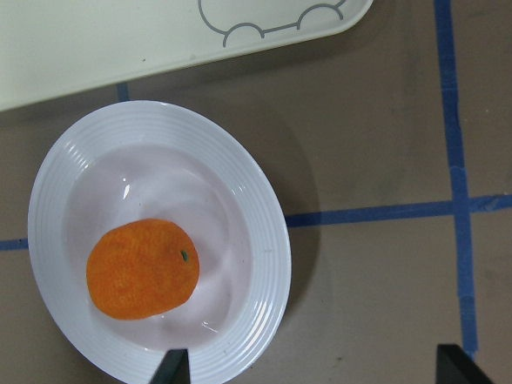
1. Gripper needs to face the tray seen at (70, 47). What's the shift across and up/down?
Left by 184 mm, then up by 170 mm.
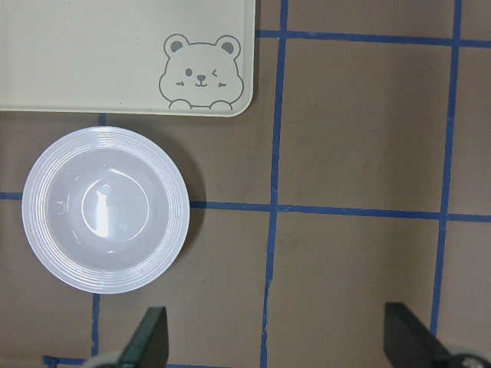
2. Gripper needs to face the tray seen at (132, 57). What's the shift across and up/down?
Left by 171 mm, then up by 195 mm.
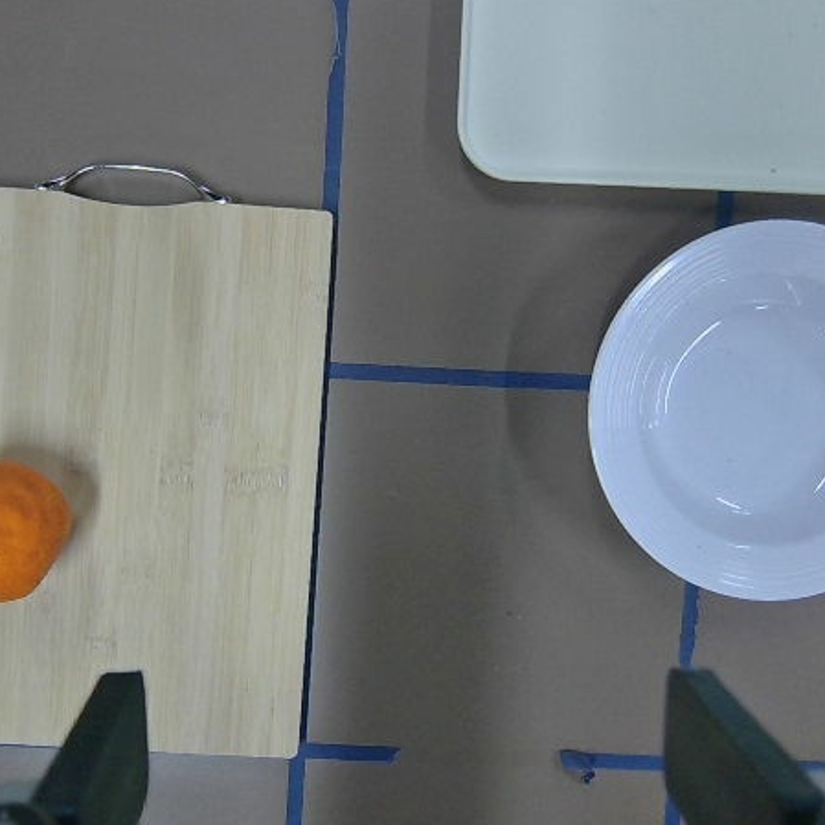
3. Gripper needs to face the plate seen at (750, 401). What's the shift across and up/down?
Right by 242 mm, then up by 8 mm.
